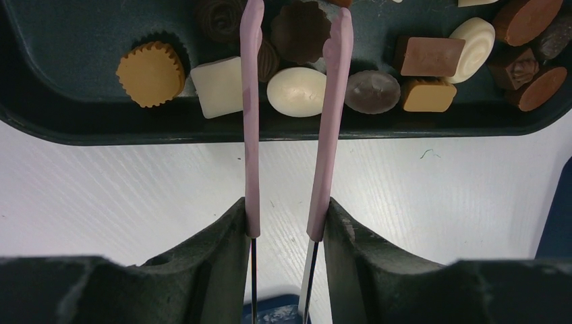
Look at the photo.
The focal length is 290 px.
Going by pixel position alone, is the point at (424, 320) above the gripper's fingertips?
No.
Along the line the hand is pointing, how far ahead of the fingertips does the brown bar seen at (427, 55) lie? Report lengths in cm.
Around 6.9 centimetres forward.
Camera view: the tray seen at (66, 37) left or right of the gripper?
Should be left.
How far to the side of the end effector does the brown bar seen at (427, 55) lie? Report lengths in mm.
Estimate: 80 millimetres right.
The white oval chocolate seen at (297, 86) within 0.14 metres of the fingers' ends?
yes
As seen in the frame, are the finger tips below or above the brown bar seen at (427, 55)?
The finger tips appear below the brown bar seen at (427, 55) in the frame.
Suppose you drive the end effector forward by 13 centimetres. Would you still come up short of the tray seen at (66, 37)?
no
